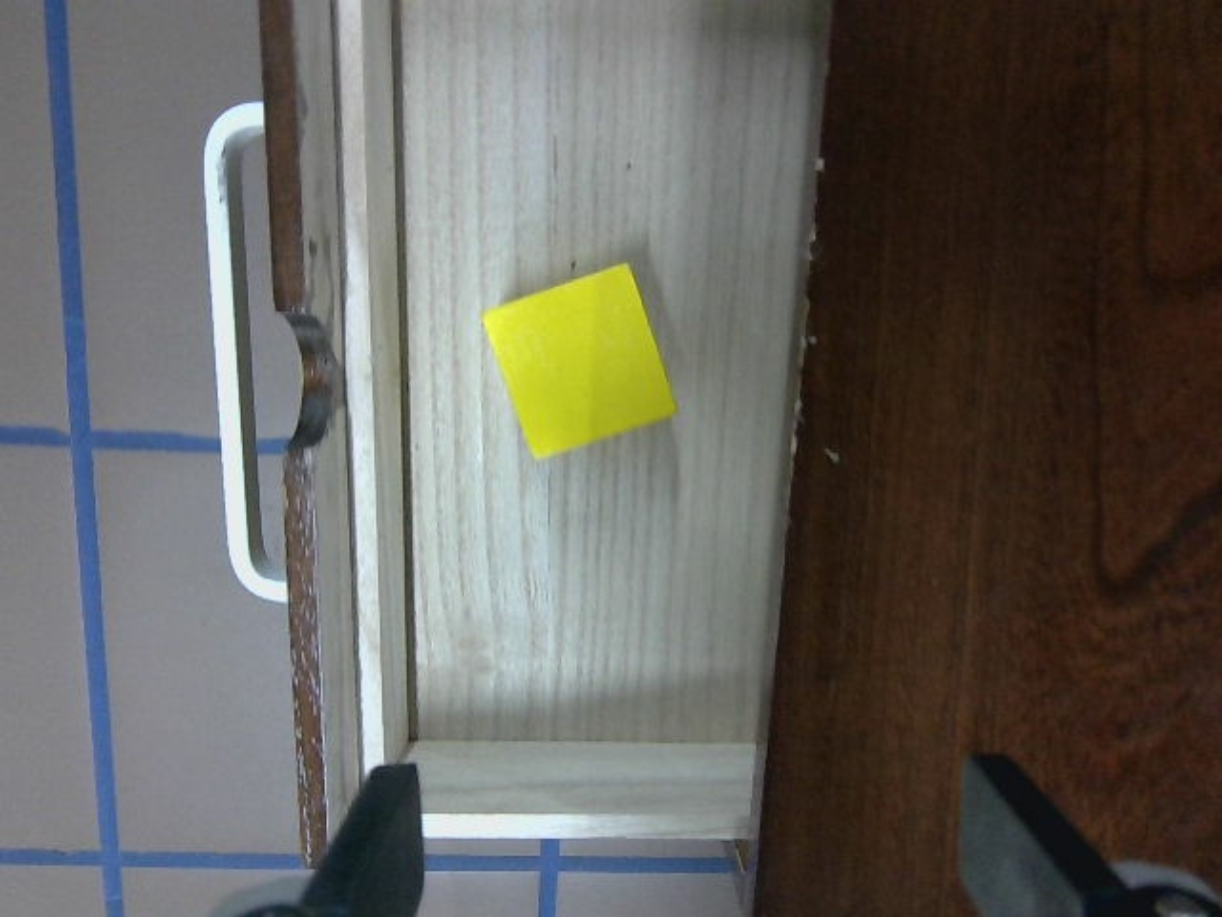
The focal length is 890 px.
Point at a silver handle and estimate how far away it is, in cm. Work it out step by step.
Position in the image: (239, 125)
Endpoints: (231, 108), (254, 593)
Size in the image = sqrt((254 - 231)**2 + (593 - 108)**2) = 486 px
Physical size ~ 15.7 cm
Distance from the camera = focal length * physical size / size in the image = 890 * 15.7 / 486 = 28.8 cm
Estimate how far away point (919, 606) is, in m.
0.255
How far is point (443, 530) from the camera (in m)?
0.334
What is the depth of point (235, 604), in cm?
46.1
